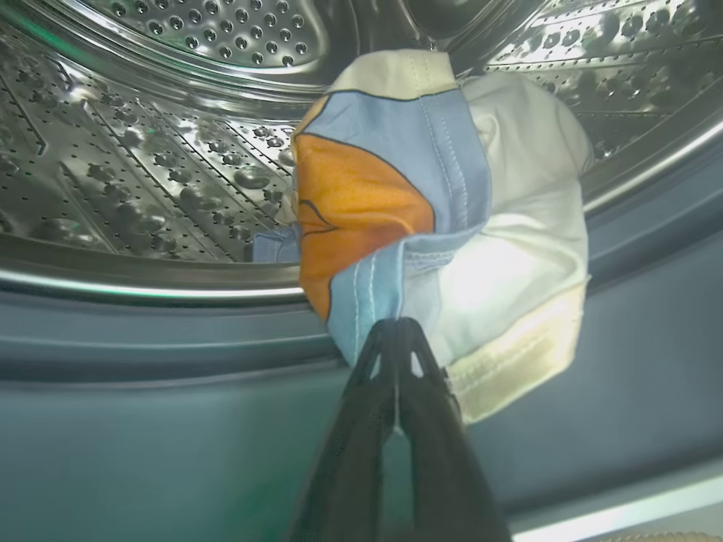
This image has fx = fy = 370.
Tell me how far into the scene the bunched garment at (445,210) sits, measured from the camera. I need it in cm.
Estimated at 12.0 centimeters.

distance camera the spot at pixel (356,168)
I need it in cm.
Depth: 12.4 centimeters.

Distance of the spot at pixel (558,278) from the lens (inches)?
Depth: 4.0 inches.

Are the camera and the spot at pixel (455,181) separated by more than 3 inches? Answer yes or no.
Yes

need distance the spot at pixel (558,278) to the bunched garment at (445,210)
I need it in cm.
That's roughly 4.1 centimeters.

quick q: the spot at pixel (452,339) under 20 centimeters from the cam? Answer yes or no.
Yes

